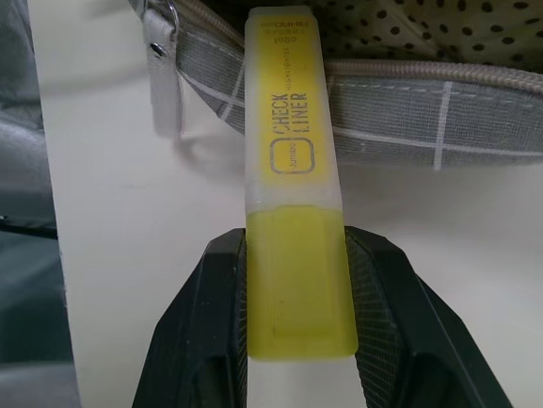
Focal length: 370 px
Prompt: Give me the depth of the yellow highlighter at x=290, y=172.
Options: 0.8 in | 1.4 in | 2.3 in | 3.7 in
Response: 3.7 in

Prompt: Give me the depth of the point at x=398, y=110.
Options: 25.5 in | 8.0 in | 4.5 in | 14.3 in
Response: 4.5 in

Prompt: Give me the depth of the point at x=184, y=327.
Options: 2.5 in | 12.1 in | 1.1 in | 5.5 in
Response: 2.5 in

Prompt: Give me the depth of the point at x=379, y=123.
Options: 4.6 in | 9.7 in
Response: 4.6 in

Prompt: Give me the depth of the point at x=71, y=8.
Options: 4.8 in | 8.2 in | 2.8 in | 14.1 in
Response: 8.2 in

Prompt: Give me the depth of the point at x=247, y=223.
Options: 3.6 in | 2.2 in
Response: 3.6 in

